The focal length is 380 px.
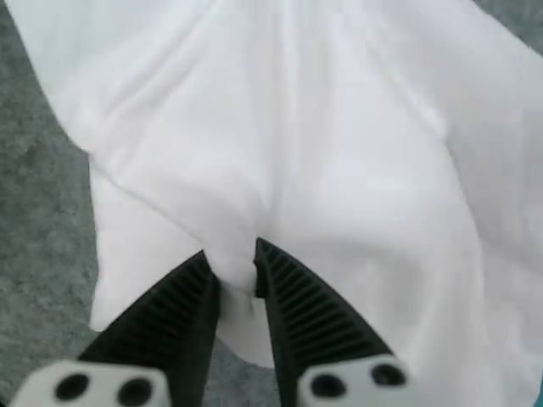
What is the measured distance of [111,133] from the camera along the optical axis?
14.6 cm

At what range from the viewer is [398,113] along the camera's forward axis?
151 millimetres

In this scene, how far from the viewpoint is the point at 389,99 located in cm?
14.9

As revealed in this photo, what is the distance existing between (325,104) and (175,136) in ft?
0.192

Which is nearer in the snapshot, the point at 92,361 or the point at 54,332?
the point at 92,361

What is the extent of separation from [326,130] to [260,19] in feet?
0.153

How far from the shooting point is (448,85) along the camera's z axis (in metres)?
0.147

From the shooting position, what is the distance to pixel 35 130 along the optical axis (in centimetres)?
15.9

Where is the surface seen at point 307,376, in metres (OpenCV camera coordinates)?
(0.008, 0.034, 0.074)

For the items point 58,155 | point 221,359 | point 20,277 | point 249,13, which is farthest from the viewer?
point 221,359

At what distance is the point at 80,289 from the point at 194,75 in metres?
0.127

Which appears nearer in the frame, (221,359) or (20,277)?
(20,277)

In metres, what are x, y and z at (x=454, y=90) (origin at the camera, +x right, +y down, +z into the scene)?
(0.071, -0.042, 0.148)

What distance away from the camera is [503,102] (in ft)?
0.488

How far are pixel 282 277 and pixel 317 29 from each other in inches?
3.49

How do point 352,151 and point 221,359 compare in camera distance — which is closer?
point 352,151

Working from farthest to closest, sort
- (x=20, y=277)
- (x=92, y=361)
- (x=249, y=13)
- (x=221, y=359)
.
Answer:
1. (x=221, y=359)
2. (x=20, y=277)
3. (x=249, y=13)
4. (x=92, y=361)

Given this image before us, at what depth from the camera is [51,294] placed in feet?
0.650

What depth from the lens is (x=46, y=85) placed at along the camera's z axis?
14.3 cm

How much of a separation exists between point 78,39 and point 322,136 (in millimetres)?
95

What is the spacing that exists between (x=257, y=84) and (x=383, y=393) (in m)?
0.109

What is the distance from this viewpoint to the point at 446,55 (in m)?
0.142

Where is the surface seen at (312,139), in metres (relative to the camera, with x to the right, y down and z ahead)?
(0.018, -0.024, 0.152)
